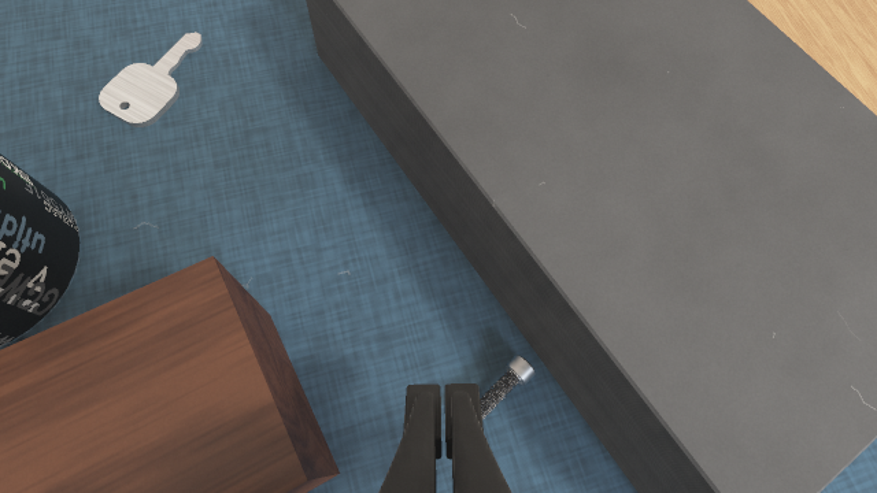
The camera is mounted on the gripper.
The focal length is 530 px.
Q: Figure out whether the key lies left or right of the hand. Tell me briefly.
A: left
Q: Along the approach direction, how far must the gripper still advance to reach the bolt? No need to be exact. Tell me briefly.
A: It's 3 cm.
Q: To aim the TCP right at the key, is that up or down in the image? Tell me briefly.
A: Up, toward the key.
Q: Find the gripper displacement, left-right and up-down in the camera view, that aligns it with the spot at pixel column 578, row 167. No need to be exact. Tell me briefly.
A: Jog 4 cm to the right and 5 cm up.
